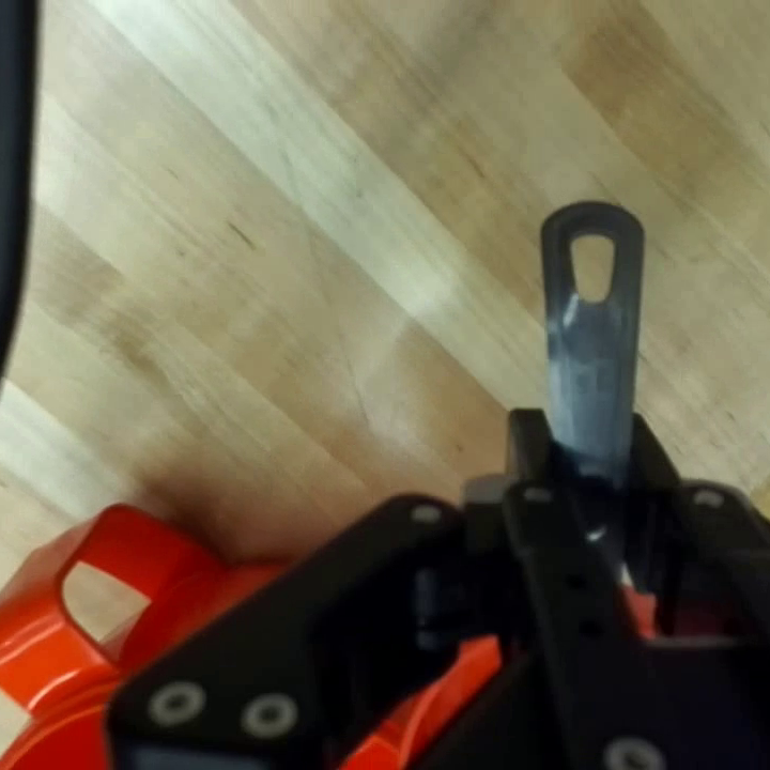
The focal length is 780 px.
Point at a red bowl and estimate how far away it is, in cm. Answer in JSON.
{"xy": [181, 603], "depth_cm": 24.7}
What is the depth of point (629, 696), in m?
0.08
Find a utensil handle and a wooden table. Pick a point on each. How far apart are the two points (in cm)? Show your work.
Utensil handle: pixel (595, 348), depth ≈ 14.5 cm
Wooden table: pixel (272, 352), depth ≈ 24.4 cm
Difference across the image ≈ 8.1 cm
Depth difference = 24.4 - 14.5 = 9.9 cm
Straight-line distance = sqrt(difference across the image^2 + depth difference^2) = sqrt(8.1^2 + 9.9^2) = 12.8 cm
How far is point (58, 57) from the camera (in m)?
0.21
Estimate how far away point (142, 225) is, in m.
0.23
